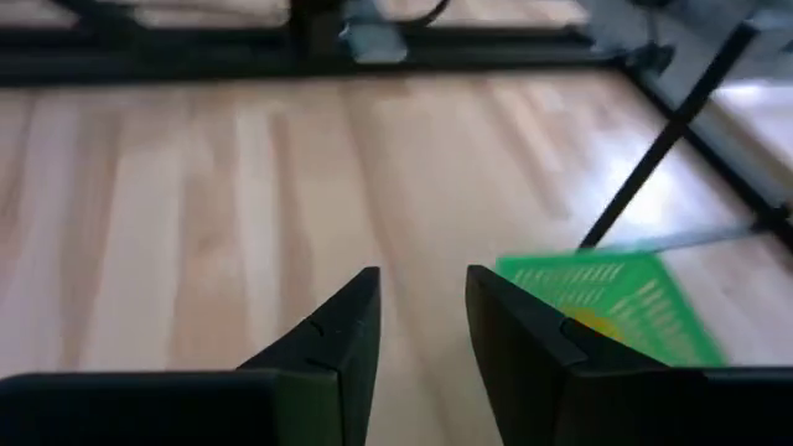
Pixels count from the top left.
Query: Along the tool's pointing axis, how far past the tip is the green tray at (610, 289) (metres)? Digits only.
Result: 0.141
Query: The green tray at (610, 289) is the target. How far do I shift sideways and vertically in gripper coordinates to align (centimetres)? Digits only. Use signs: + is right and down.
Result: [13.4, 8.0]
